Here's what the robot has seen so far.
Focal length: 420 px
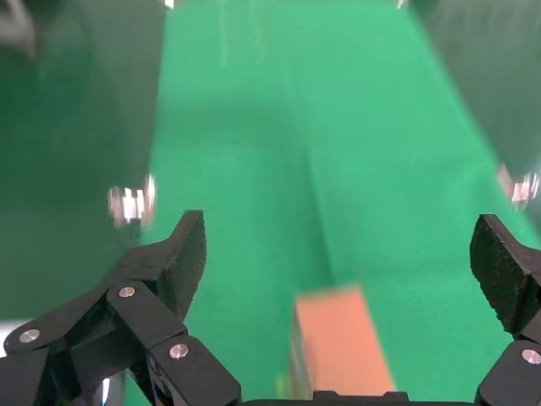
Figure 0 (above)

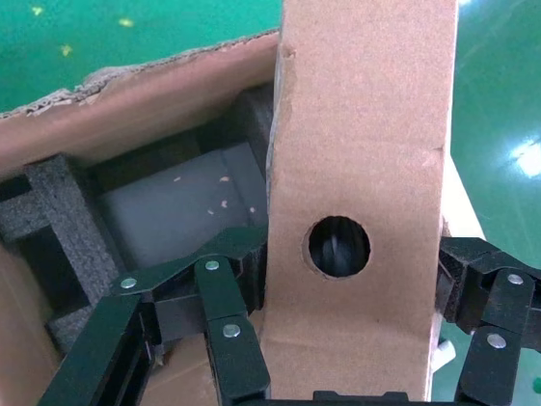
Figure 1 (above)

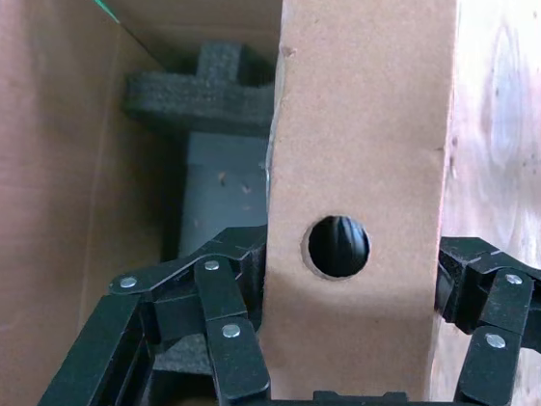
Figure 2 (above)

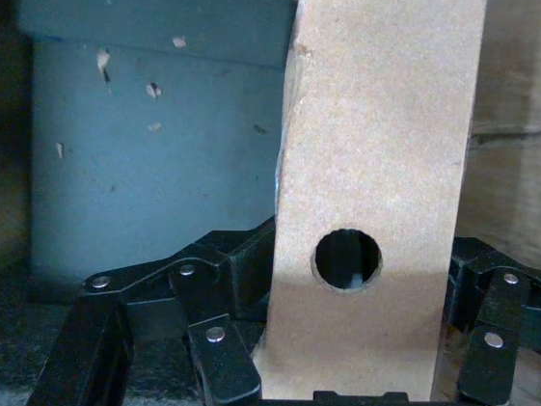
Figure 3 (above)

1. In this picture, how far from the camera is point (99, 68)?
0.276 m
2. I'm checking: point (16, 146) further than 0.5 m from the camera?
no
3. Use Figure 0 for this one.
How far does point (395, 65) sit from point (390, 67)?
0.015 m
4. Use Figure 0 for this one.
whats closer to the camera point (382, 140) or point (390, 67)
point (382, 140)
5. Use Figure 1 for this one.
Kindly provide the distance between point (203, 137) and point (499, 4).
0.538 m
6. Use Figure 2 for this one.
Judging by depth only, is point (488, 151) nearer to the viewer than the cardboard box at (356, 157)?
no
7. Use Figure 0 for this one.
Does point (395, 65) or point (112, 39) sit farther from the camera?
point (112, 39)
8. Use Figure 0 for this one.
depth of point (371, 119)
0.749 m
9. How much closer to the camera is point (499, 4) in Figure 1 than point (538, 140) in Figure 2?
0.304 m
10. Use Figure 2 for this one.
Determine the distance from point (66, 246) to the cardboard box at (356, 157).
0.345 m
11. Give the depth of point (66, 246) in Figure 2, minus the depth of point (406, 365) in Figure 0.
-0.106 m
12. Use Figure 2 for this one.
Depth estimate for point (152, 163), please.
0.527 m
